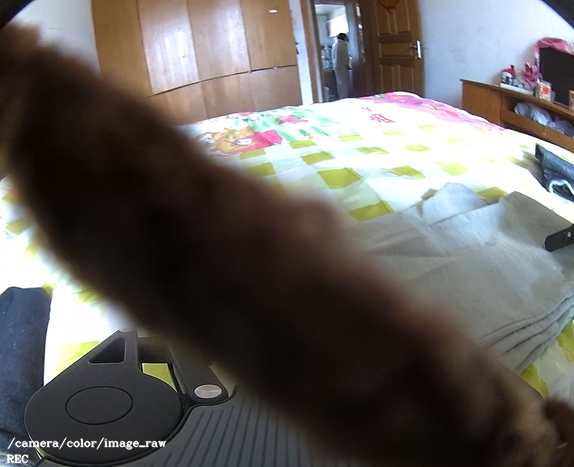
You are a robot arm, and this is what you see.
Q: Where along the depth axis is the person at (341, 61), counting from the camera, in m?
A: 4.08
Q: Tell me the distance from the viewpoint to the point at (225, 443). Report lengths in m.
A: 0.04
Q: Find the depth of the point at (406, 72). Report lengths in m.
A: 2.10
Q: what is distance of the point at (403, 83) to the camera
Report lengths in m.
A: 2.23
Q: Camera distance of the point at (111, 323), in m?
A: 0.21
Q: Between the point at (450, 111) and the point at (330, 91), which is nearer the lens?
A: point at (450, 111)
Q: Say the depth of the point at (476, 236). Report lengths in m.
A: 0.23
